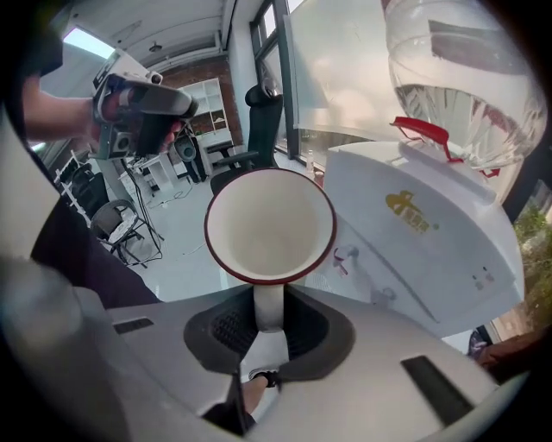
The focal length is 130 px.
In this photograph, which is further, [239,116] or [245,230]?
[239,116]

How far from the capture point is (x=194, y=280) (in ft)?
2.95

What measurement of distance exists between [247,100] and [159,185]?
288.1cm

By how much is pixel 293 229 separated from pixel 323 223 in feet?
0.08

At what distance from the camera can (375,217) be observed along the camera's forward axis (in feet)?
0.46

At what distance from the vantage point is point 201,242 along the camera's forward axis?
1.20 m

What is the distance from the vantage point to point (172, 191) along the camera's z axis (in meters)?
2.31

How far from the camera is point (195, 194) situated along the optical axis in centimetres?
199.1

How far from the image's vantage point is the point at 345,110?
67.2 cm

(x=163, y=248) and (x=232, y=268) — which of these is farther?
(x=163, y=248)

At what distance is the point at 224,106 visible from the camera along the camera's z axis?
90.24 inches

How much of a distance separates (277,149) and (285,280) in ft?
6.91

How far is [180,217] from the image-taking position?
155.3 centimetres

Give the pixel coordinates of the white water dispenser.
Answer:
(414, 233)

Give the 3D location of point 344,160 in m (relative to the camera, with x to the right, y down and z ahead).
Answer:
(0.097, -0.082, 0.160)

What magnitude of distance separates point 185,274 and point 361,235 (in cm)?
126.4

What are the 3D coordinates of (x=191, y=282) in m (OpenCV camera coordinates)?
(-0.672, 0.515, 0.890)
